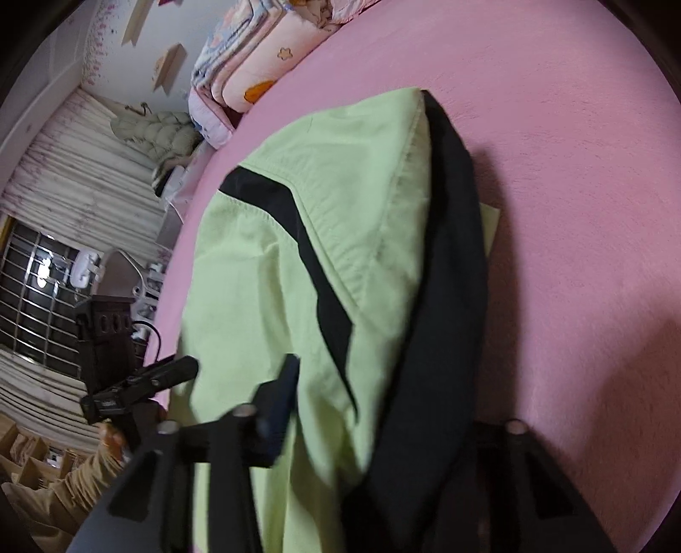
**Question:** Checking: how far is the black side panel near (446, 297) from my camera right now?
**Answer:** 8 centimetres

**Question:** Tell me the distance from the camera to the surface at (554, 374).
**Answer:** 6 centimetres

**Question:** Distance of the surface at (170, 129) from the lens?
**Answer:** 131 centimetres

**Question:** distance between the surface at (554, 374) and the black side panel near (446, 297)?
**Answer:** 5 centimetres

